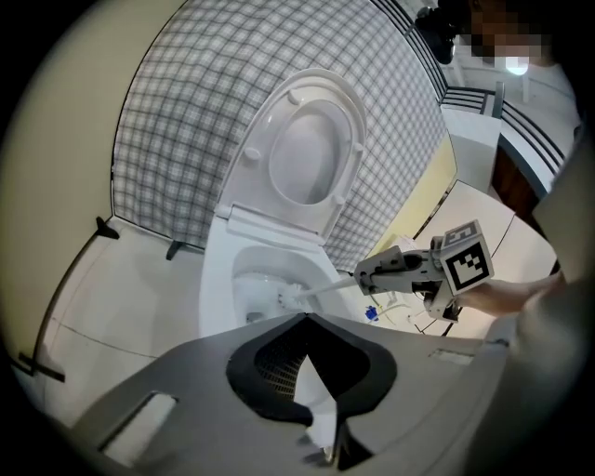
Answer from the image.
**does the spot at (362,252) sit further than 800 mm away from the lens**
yes

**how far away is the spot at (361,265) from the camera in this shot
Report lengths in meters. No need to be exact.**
0.26

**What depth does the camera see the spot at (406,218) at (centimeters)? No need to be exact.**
115

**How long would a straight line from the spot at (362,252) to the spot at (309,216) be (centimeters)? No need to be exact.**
95

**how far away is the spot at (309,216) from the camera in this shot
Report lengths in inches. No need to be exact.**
18

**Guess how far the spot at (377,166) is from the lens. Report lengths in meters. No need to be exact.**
0.74

